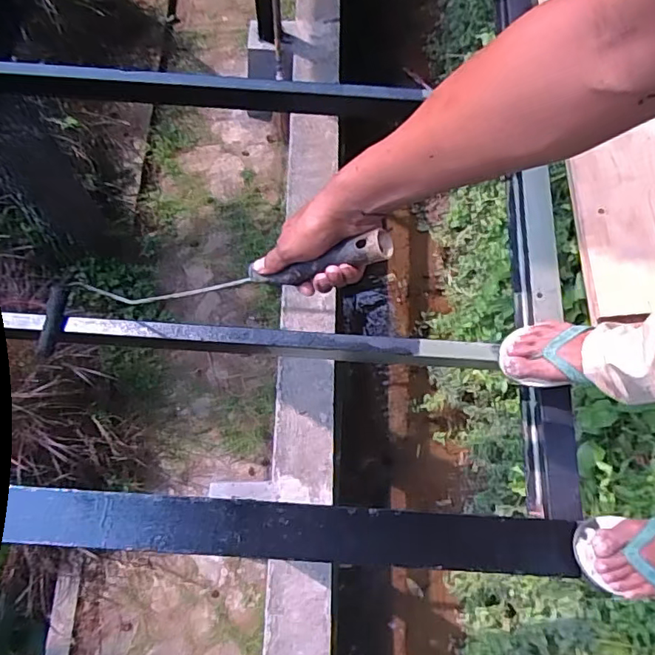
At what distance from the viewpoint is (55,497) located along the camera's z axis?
77.8 centimetres

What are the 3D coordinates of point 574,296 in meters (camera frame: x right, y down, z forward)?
(0.811, -0.103, 1.759)

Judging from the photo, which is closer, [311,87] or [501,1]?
[311,87]

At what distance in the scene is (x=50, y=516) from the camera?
763 millimetres

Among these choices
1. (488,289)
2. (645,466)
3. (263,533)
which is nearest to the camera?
(263,533)

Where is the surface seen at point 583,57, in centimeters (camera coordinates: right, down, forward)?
(14.2, -15.0, 29.7)

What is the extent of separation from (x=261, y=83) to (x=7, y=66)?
19.17 inches

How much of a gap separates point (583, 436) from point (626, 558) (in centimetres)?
106.0

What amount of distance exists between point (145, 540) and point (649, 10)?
2.574 ft

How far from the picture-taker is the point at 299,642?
2.50m

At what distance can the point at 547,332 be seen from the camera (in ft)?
2.75

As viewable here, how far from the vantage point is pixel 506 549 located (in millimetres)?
762

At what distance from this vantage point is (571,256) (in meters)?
1.81

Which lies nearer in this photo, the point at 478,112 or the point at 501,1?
the point at 478,112

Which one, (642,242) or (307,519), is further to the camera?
(642,242)

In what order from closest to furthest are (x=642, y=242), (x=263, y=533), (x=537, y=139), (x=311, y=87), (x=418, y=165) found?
(x=537, y=139) → (x=418, y=165) → (x=263, y=533) → (x=642, y=242) → (x=311, y=87)

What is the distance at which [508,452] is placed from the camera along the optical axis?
2.60 m

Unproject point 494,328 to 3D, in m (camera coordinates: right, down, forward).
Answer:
(0.785, 0.005, 2.514)

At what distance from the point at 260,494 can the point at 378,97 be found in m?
2.17

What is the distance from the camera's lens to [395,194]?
45.0cm

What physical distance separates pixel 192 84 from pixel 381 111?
0.37 metres

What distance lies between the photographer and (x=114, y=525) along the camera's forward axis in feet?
2.48

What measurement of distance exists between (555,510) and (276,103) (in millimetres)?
874
